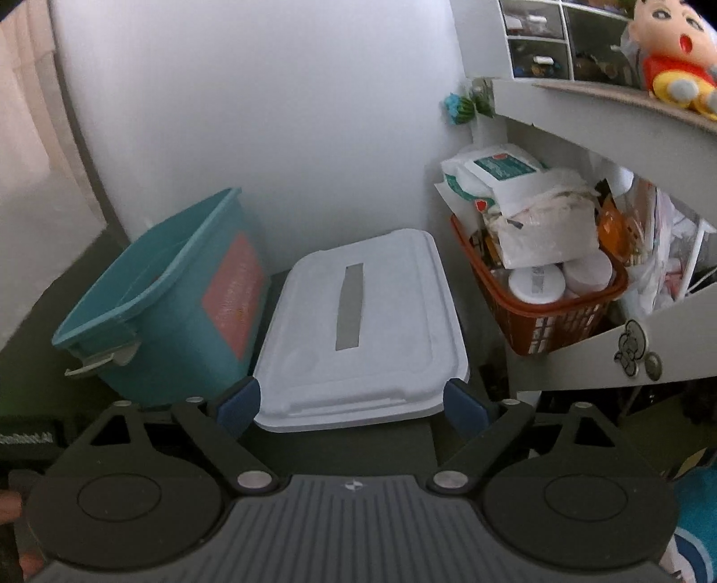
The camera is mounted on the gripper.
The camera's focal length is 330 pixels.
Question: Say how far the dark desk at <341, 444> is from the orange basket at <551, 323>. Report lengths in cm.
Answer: Roughly 21.1cm

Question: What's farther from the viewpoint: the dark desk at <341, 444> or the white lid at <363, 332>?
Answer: The white lid

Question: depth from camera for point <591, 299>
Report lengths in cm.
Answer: Roughly 23.1cm

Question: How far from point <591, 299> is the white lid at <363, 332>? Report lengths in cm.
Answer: Roughly 21.2cm

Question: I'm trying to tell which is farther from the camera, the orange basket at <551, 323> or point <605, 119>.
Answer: The orange basket at <551, 323>

